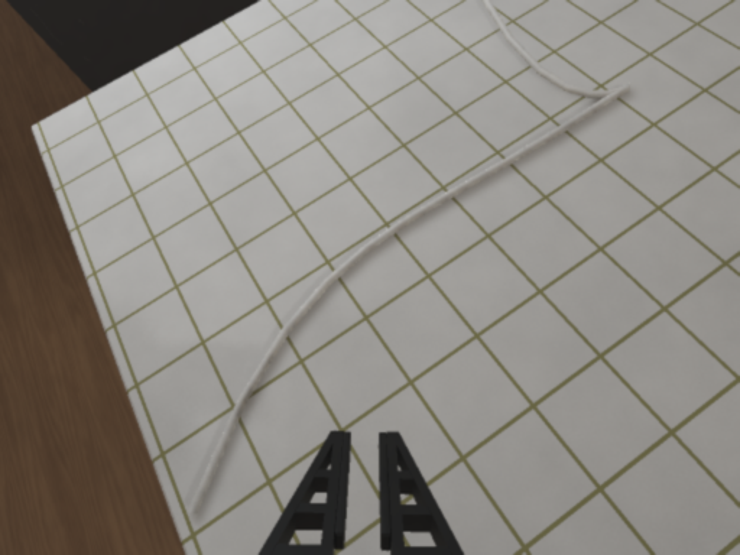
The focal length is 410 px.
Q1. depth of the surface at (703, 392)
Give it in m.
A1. Roughly 0.160 metres.

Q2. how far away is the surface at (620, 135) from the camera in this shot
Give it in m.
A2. 0.210 metres or so.

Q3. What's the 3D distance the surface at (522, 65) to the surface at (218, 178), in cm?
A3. Estimated: 18.8 centimetres.

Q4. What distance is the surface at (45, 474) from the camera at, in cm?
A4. I'd estimate 79.4 centimetres.

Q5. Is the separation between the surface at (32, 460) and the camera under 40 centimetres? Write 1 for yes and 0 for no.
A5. 0

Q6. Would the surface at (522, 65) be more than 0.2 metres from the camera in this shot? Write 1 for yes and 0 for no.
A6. 1

